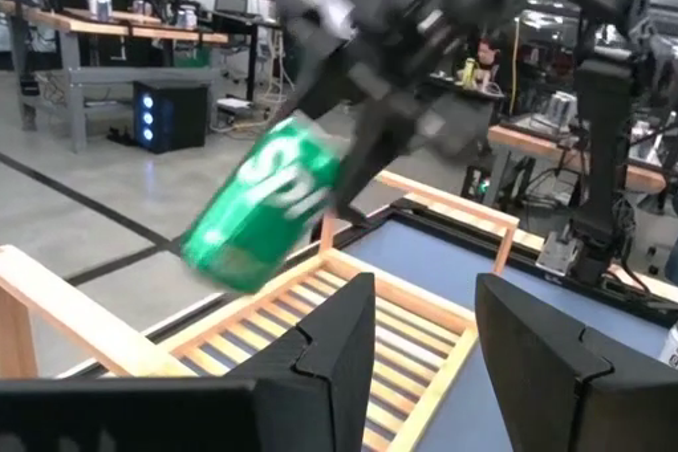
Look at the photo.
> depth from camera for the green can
About 10.4 in from the camera.
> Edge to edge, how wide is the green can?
Around 2.3 in across.
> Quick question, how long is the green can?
Best guess, 4.5 in.
